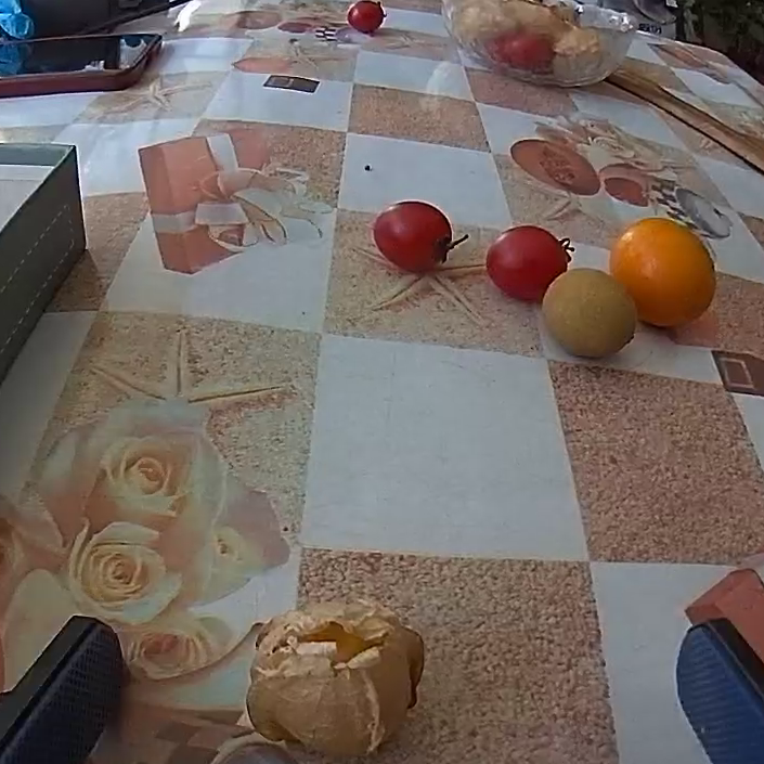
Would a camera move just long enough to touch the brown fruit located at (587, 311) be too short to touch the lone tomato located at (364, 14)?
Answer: yes
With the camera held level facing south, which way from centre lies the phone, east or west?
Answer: east
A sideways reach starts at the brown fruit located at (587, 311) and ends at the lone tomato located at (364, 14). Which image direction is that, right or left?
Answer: left
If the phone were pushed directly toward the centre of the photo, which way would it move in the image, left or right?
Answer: right
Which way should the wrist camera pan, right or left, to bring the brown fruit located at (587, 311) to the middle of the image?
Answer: right
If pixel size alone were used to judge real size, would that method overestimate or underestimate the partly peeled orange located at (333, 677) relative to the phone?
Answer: overestimate
